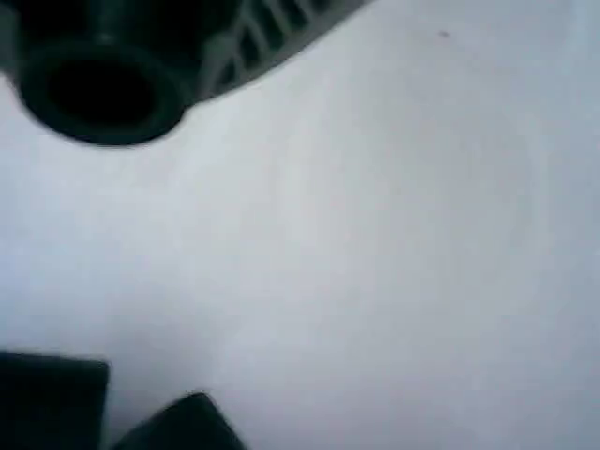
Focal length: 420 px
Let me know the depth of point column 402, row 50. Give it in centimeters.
16.2 centimeters
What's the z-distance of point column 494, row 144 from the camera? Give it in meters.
0.176 meters
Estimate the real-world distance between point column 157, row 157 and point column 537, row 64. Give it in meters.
0.157 meters
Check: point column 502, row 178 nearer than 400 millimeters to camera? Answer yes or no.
Yes
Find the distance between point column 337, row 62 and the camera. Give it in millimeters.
165 millimeters
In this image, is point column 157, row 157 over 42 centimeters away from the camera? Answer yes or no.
No
